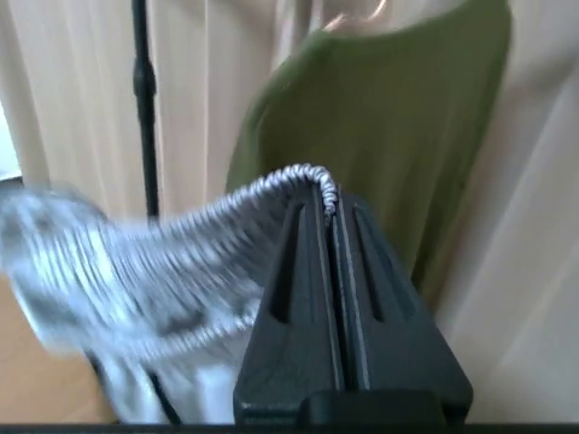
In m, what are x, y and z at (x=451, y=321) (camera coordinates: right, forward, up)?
(0.299, 0.709, -0.192)

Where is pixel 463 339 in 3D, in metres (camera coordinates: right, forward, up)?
(0.325, 0.717, -0.228)

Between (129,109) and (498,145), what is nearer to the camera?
(498,145)

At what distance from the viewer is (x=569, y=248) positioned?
0.544 m

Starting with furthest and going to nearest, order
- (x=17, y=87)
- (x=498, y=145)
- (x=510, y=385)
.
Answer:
(x=17, y=87)
(x=510, y=385)
(x=498, y=145)

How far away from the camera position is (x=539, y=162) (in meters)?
0.507

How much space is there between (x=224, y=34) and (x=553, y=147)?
1.652ft

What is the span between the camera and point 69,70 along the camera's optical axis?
902 mm

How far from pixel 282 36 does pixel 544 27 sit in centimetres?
34.7

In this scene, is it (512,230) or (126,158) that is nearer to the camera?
(512,230)

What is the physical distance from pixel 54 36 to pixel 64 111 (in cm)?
19.4

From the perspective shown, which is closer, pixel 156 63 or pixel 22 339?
pixel 156 63

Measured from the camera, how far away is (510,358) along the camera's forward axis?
690mm

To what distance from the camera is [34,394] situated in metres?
0.988

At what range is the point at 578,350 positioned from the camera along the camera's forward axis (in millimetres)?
612

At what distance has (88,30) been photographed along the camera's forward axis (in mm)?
781

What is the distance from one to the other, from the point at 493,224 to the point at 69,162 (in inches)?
42.79

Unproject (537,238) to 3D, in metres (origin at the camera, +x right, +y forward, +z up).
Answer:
(0.363, 0.559, -0.031)

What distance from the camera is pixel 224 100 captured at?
0.693 meters

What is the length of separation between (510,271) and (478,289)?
6.5 centimetres

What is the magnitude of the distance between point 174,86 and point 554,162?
660 mm

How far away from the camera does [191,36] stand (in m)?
0.705

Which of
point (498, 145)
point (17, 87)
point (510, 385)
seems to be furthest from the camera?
point (17, 87)
